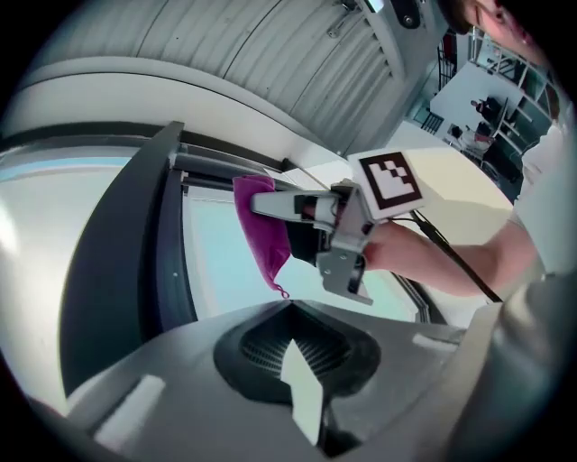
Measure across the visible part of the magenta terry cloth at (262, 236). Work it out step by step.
Physical span ≈ 4.9 cm
Edge pixels: (247, 241), (285, 231)
Span in the image = √((285 - 247)² + (241 - 231)²) = 39 px
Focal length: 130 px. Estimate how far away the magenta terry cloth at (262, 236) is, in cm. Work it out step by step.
Distance from the camera = focal length · physical span / span in the image = 130 · 4.9 / 39 = 16.3 cm
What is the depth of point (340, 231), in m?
0.11
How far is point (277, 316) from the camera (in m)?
0.08
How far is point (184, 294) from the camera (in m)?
0.12
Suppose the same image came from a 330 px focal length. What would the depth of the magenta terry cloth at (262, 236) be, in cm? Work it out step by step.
Distance from the camera = focal length · physical span / span in the image = 330 · 4.9 / 39 = 41.5 cm
